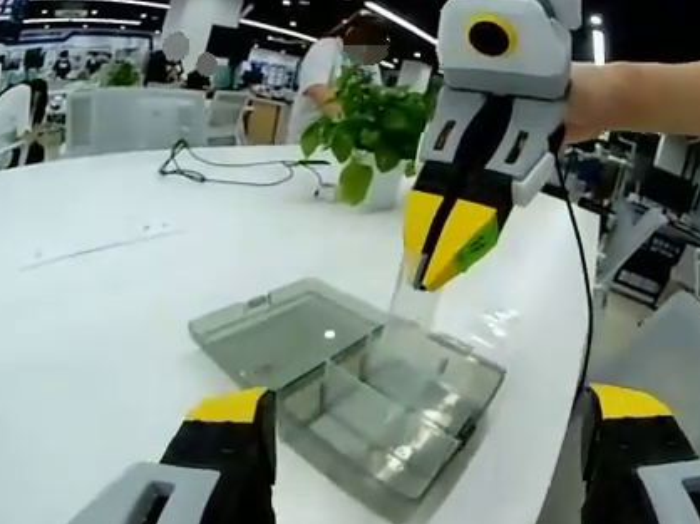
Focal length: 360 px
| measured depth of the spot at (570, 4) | 0.12 metres |
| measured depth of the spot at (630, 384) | 0.24 metres |
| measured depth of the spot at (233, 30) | 3.10 metres |
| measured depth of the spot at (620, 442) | 0.06 metres |
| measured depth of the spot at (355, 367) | 0.30 metres |
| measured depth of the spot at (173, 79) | 3.14 metres |
